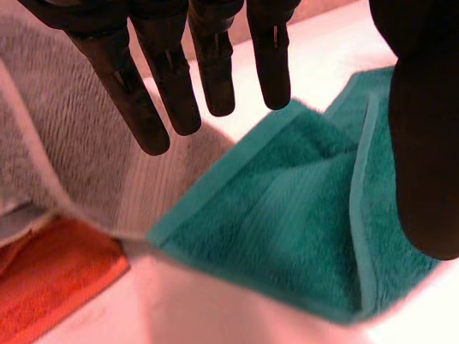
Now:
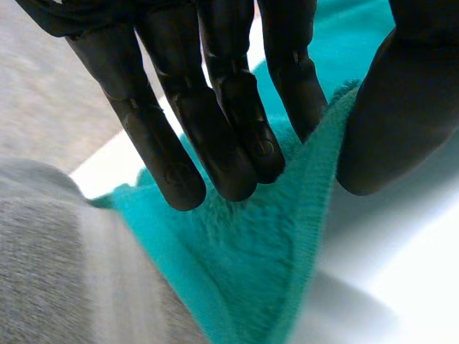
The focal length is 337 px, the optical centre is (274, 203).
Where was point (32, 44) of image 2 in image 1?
out of view
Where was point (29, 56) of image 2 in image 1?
out of view
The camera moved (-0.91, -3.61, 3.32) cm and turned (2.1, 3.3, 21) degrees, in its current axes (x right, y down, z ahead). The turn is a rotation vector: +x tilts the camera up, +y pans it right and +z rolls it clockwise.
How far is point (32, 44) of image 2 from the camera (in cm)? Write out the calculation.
In image 1: out of view, so can't triangulate
Estimated depth: about 55.3 cm
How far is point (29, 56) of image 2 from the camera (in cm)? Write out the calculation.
In image 1: out of view, so can't triangulate
Estimated depth: about 55.4 cm
